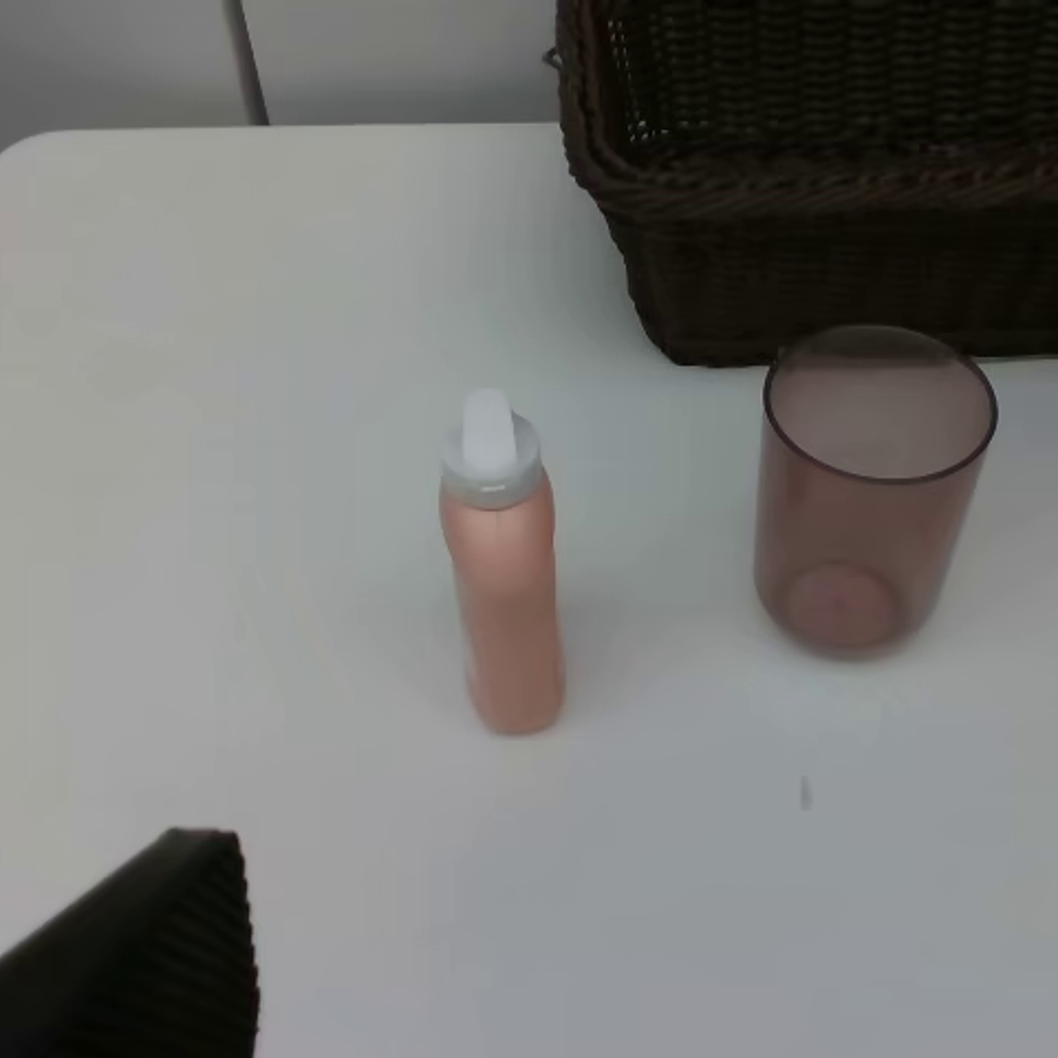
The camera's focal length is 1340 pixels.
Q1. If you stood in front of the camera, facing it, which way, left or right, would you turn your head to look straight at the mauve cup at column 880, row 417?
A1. Left

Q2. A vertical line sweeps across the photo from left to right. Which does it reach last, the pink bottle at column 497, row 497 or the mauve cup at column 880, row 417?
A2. The mauve cup

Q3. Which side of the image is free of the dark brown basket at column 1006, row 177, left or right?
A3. Left

